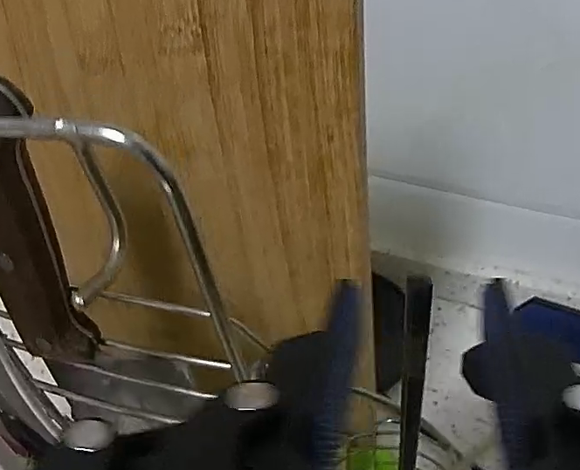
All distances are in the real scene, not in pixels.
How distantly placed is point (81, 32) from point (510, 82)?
31.4 centimetres

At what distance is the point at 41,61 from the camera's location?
0.198 metres

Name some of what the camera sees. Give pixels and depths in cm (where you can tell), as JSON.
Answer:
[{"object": "black chopstick", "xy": [411, 407]}, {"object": "bamboo cutting board", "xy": [180, 93], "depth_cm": 19.3}]

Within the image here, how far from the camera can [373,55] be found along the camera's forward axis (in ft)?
1.372

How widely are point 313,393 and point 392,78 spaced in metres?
0.376

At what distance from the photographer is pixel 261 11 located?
0.164 metres

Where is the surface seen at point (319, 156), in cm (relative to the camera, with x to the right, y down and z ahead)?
(1.1, -2.9, 19.7)

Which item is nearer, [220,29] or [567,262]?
[220,29]

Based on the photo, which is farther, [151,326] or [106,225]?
[151,326]

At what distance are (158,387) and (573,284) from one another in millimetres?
417

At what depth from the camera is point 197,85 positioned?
188 mm

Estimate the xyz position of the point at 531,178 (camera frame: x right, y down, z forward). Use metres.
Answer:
(0.200, -0.046, 0.417)

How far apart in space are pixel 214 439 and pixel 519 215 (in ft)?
1.407

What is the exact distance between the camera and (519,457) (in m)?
0.072

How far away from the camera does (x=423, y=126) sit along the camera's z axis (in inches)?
17.25

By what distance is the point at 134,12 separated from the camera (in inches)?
6.89

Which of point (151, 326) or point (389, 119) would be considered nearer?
point (151, 326)

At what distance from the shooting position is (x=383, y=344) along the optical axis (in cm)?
48.4
